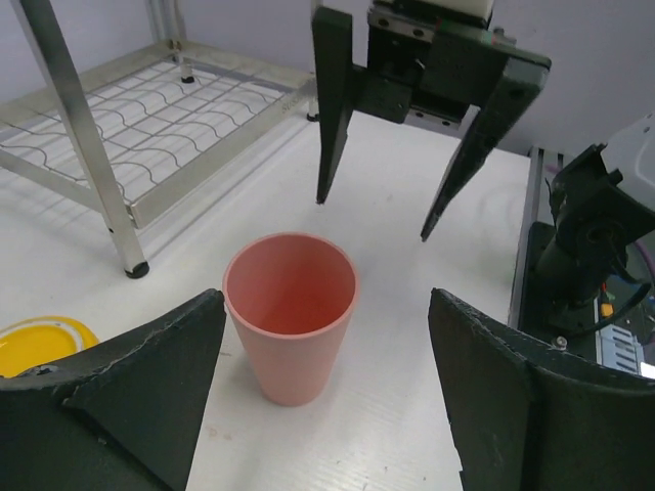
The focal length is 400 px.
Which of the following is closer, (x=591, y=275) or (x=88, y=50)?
(x=591, y=275)

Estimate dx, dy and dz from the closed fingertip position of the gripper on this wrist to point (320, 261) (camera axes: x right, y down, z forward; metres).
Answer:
(-0.005, -0.009, 0.143)

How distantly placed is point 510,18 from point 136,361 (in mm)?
649

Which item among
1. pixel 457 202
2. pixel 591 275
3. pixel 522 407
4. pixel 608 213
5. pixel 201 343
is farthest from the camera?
pixel 457 202

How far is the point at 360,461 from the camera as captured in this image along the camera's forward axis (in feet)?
0.99

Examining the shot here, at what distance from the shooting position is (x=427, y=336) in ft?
1.26

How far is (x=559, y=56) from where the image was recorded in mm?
557

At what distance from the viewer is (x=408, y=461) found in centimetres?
30.4

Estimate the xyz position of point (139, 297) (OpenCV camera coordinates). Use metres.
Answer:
(-0.185, 0.047, 0.393)

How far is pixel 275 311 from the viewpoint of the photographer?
32.9cm

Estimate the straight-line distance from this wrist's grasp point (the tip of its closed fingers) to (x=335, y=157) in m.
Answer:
0.15

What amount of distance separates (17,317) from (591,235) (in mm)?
520

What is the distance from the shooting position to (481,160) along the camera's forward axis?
0.795 ft

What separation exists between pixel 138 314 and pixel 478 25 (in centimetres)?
35.8

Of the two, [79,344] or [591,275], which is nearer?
[79,344]

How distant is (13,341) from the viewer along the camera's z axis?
0.26m

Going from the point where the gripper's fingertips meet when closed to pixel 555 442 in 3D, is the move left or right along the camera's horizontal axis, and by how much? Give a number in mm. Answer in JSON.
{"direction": "right", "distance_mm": 38}

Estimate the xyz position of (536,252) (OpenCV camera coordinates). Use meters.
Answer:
(0.243, 0.003, 0.464)

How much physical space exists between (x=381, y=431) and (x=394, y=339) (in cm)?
8.8

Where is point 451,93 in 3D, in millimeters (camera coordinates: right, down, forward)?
(75, -94, 240)

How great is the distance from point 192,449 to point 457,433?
0.252 feet

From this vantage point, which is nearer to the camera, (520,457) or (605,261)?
(520,457)

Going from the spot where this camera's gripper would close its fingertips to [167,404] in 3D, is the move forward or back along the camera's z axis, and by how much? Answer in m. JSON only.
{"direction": "back", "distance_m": 0.052}

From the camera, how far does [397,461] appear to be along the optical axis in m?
0.30

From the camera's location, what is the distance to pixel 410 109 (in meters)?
0.28

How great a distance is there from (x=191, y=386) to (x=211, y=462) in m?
0.22

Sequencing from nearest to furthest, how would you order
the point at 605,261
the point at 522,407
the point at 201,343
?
the point at 522,407 < the point at 201,343 < the point at 605,261
